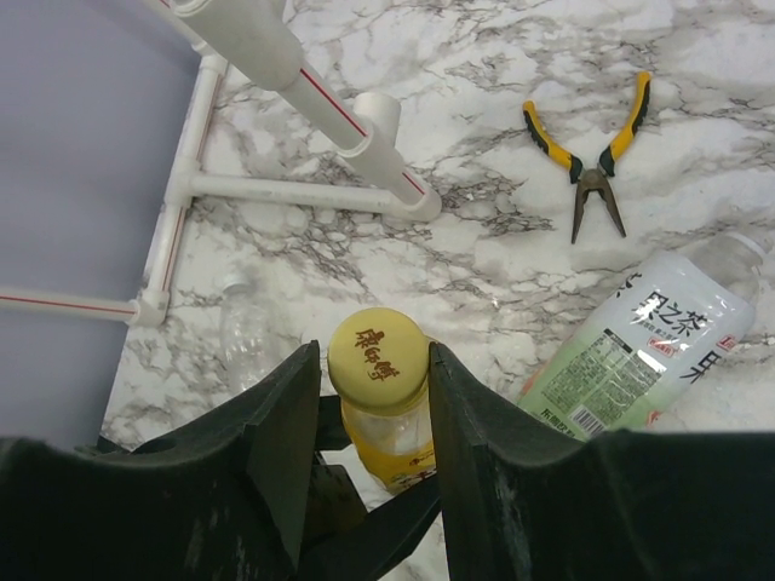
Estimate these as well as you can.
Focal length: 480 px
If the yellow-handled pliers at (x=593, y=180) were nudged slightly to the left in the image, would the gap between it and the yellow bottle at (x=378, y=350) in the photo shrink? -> Yes
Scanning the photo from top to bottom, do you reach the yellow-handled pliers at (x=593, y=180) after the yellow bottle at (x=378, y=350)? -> No
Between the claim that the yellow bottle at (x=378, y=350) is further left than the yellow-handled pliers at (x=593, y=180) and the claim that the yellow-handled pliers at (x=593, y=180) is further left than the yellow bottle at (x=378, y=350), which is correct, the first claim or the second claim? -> The first claim
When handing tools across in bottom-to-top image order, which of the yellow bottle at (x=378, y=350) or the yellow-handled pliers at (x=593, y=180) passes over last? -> The yellow-handled pliers
